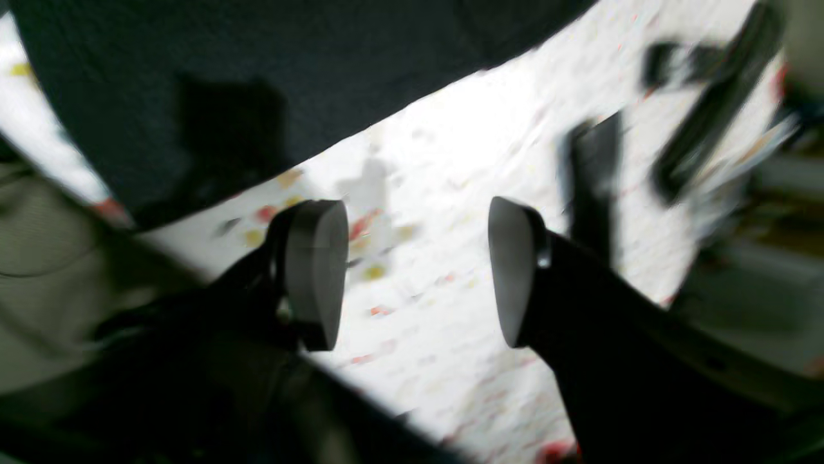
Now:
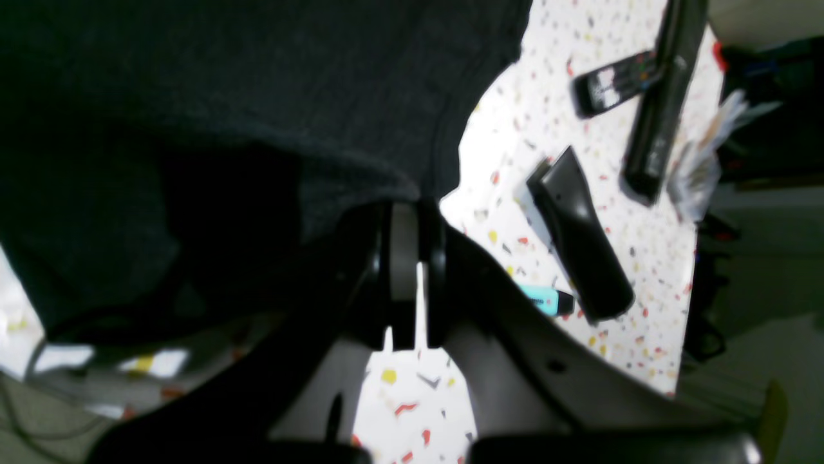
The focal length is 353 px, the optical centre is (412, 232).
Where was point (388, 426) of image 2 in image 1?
[363, 319]
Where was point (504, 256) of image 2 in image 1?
[520, 200]
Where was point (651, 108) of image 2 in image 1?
[706, 110]
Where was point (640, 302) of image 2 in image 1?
hidden
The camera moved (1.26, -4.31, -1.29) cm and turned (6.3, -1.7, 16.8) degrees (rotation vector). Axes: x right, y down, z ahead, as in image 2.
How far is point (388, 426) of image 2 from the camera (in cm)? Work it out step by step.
Match in image 1: (363, 319)
Lens distortion: small
Without the rotation = (363, 319) rotated by (-6.3, 1.7, -16.8) degrees = (406, 370)
Disparity in y = 370 − 426 = -56 px
Pixels from centre = 370 − 232 = 138 px
Depth = (focal length × move down − pixels from centre × move ahead) ÷ disparity = (353 × (-4.31) − 138 × (-1.29)) ÷ (-56) = (-1521.43 − (-178.02)) ÷ (-56) = -1343.41 ÷ (-56) = 24.0 cm
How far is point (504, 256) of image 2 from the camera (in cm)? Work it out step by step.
Match in image 1: (520, 200)
Lens distortion: small
Without the rotation = (520, 200) rotated by (-6.3, 1.7, -16.8) degrees = (522, 207)
Disparity in y = 207 − 256 = -49 px
Pixels from centre = 207 − 232 = -25 px
Depth = (focal length × move down − pixels from centre × move ahead) ÷ disparity = (353 × (-4.31) − (-25) × (-1.29)) ÷ (-49) = (-1521.43 − 32.25) ÷ (-49) = -1553.68 ÷ (-49) = 31.7 cm
